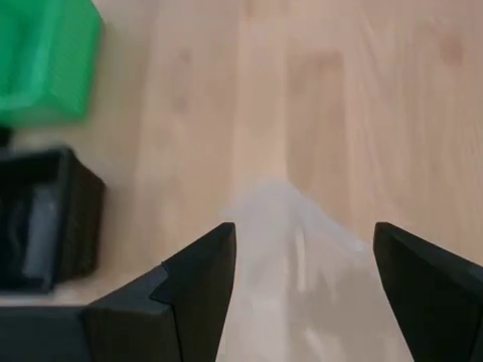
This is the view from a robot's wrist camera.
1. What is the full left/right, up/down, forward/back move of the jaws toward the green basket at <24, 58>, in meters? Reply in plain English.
To get to the green basket at <24, 58>: 0.28 metres left, 0.06 metres up and 0.28 metres forward.
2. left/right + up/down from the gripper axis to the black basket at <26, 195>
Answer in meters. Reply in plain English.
To center the black basket at <26, 195> on the tool axis, the gripper moves 0.24 metres left and 0.06 metres down.
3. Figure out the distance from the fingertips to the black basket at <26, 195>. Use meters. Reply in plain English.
0.31 metres away.
